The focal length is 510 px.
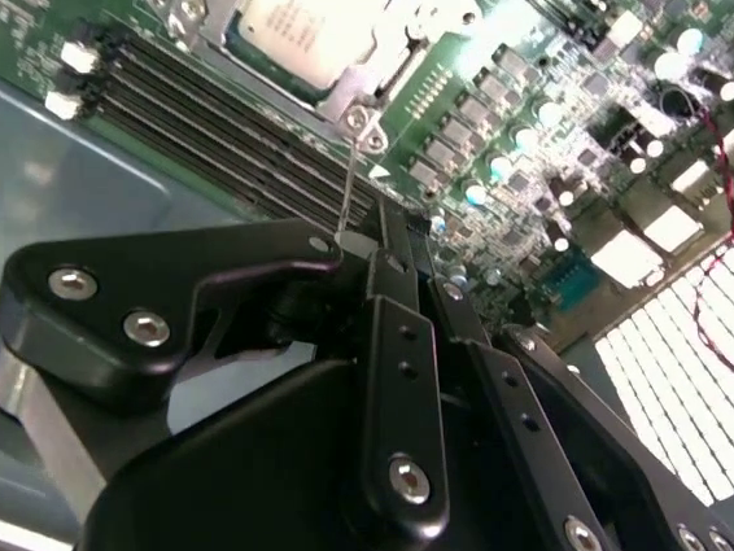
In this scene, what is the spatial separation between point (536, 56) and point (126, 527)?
190 mm

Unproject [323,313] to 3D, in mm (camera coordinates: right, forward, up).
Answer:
(-9, 112, -8)

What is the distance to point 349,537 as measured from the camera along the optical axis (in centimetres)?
6.2

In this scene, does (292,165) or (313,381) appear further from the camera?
(292,165)

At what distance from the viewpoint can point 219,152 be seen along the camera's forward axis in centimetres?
20.7

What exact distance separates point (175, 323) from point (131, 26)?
15.7 centimetres

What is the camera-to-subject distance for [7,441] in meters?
0.078

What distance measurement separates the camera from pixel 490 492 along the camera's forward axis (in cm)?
7.7

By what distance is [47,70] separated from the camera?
0.629 ft

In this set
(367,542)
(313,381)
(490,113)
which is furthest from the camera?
(490,113)

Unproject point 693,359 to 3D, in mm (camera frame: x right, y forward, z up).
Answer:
(109, 174, -28)

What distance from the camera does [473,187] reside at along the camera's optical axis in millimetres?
205

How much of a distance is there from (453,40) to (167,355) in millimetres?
159

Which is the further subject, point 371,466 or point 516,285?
point 516,285

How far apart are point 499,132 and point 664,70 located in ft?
0.193

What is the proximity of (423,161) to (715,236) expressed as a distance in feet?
0.363

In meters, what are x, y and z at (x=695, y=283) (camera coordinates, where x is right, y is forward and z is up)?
(0.119, 0.187, -0.003)

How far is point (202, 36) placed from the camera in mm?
177

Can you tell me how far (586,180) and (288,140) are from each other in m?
0.123

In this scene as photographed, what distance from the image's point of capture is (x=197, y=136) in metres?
0.203

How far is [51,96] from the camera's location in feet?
0.591

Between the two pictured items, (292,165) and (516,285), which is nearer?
(292,165)

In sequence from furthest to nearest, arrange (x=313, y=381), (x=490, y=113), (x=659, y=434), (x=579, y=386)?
(x=490, y=113), (x=659, y=434), (x=579, y=386), (x=313, y=381)
